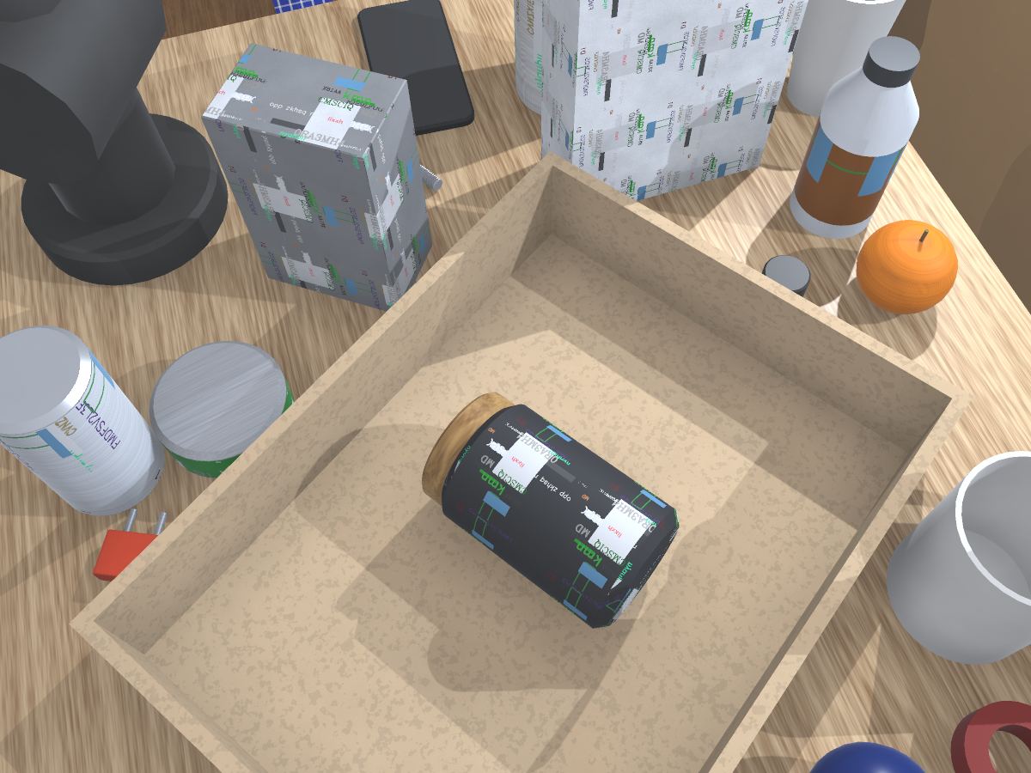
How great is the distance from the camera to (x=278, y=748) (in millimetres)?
518

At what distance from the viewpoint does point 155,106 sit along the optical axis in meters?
0.759

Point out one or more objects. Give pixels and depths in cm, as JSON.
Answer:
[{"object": "phone", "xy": [420, 60], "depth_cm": 76.7}, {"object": "box", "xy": [324, 173], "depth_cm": 54.5}]

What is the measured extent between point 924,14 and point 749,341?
0.608 m

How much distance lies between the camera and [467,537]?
0.575 meters

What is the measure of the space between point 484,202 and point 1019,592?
435mm

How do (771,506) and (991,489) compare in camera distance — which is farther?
(771,506)

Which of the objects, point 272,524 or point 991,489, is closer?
point 991,489

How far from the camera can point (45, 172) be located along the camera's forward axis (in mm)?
585

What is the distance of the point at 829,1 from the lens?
64.6 cm

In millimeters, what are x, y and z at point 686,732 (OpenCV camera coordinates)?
(93, 189, 518)

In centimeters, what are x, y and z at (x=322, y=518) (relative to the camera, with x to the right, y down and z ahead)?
(-11.8, 8.1, 58.3)

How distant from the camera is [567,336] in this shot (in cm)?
64.3

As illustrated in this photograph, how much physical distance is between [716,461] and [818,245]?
0.193m

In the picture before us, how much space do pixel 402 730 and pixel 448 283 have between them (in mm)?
264

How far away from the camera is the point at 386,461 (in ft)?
1.970

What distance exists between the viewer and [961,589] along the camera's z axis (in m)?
0.476

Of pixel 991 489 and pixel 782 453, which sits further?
pixel 782 453
